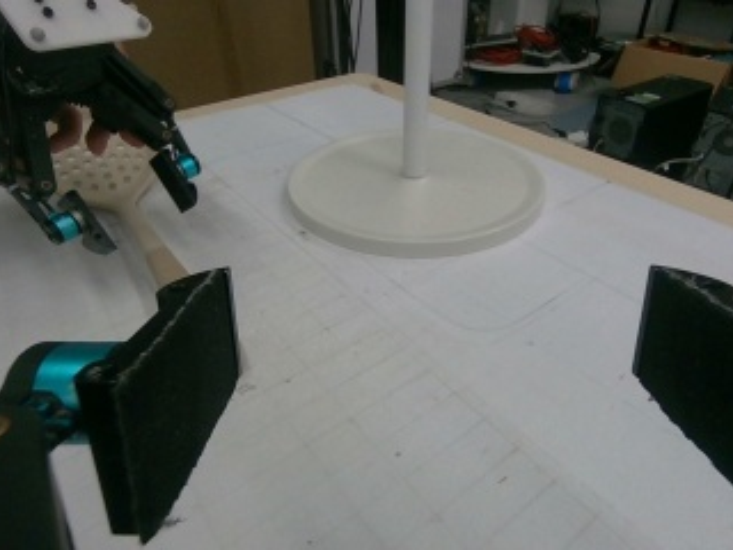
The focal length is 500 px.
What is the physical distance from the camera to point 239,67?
5.664ft

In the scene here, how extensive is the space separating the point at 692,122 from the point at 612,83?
945mm

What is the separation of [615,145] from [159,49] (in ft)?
4.79

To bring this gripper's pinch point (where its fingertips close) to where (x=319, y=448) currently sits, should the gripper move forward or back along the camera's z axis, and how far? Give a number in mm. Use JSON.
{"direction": "forward", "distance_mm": 106}

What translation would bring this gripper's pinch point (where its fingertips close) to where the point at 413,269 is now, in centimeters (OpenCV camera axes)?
(1.8, -1.0, 21.0)

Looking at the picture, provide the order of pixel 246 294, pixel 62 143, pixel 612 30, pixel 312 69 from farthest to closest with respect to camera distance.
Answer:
pixel 612 30 > pixel 312 69 > pixel 62 143 > pixel 246 294

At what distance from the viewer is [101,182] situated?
0.41m

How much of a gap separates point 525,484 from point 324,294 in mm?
158

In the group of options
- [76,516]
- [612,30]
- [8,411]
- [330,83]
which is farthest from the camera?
[612,30]

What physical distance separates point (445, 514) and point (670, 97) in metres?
1.68

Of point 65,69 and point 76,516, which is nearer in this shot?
point 76,516

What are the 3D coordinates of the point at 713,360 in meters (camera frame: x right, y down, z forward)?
(0.053, 0.013, 0.074)

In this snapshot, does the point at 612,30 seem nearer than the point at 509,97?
No

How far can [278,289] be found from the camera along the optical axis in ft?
1.02

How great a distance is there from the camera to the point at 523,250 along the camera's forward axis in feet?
1.10

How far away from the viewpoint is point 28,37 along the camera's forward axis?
234mm

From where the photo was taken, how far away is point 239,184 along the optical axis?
1.427 feet

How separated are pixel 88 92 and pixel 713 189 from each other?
1.74 m

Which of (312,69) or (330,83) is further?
(312,69)

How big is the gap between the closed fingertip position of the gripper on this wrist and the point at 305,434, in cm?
13.6

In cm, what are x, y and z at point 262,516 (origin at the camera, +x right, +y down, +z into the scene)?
(-4.0, 9.4, 19.4)

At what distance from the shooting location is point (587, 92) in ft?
8.16

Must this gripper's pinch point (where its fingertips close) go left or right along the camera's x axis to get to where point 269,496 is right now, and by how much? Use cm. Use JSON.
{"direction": "left", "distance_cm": 5.2}

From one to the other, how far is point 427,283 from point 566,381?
103 mm

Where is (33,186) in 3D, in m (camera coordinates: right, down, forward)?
(-0.177, -0.047, 0.269)

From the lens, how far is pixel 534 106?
7.720 ft

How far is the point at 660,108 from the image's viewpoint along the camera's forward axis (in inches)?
56.63
